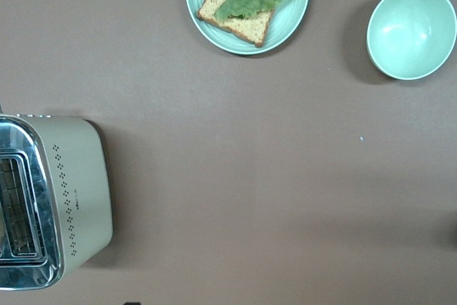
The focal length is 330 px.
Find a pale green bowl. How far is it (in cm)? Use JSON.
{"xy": [413, 25], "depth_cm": 52.9}
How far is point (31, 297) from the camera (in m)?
0.689
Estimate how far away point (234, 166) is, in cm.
60.9
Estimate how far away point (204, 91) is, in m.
0.582
